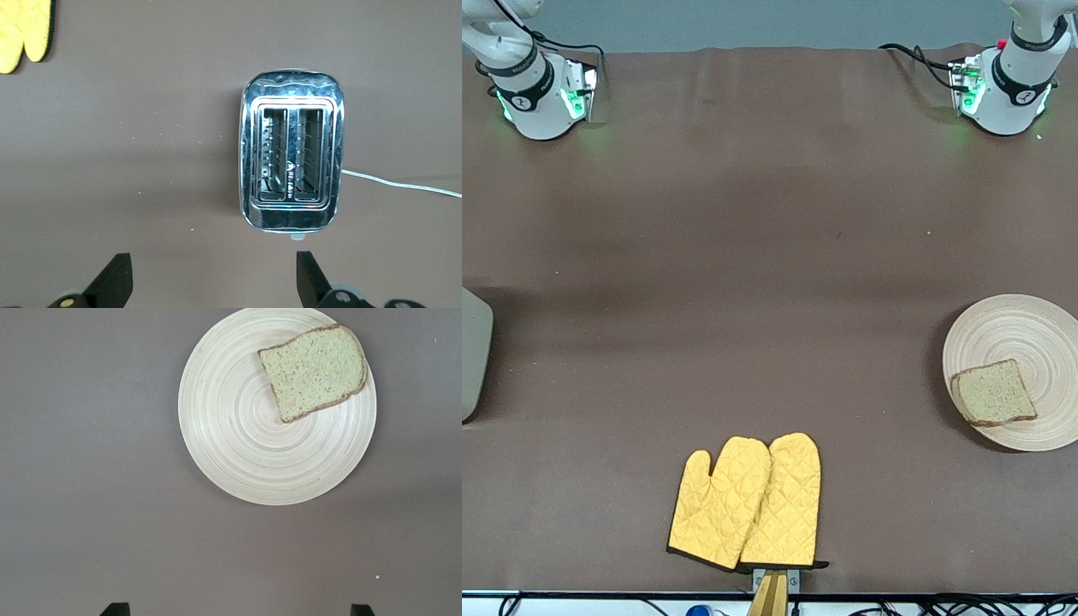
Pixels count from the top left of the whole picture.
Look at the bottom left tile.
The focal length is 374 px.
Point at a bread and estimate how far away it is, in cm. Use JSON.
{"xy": [316, 371], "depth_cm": 54.6}
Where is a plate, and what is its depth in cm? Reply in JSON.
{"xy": [242, 433], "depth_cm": 60.1}
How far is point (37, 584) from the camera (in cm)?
68.9
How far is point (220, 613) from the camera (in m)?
0.677
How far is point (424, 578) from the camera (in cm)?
64.2
